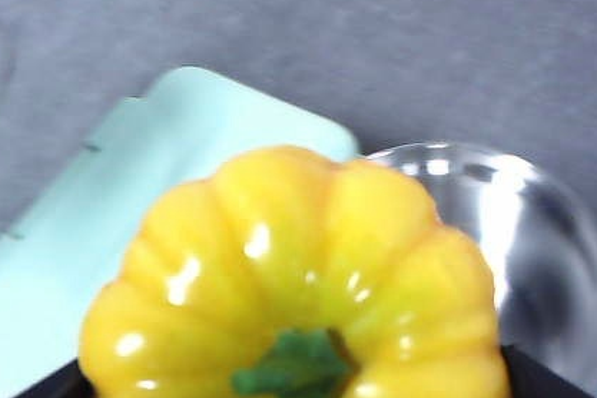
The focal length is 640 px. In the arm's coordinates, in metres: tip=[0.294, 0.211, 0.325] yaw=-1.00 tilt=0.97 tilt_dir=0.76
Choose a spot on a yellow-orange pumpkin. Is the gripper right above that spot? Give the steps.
Yellow-orange pumpkin: pixel (292, 350)
Where the gripper would land: (301, 372)
Error right in the image ≈ 0.005 m
Error up in the image ≈ -0.005 m, after correcting for the viewing angle (in raw pixels, the point is above the landing spot)
Image right, in the arm's axes = (cos(yaw), sin(yaw)) = (cos(-1.00), sin(-1.00)) = (0.540, -0.841)
Image up, in the arm's axes = (-sin(yaw), cos(yaw)) = (0.841, 0.540)
Move = error right × image right + error up × image up = 0.005 × (0.540, -0.841) + (-0.005) × (0.841, 0.540) = (-0.002, -0.007) m
Target = tip + move = (0.294, 0.211) + (-0.002, -0.007) = (0.292, 0.204) m
Distance to move = √((-0.002)² + (-0.007)²) = 0.007 m
Lined up (within 0.02 m)? 0.007 < 0.02, so yes
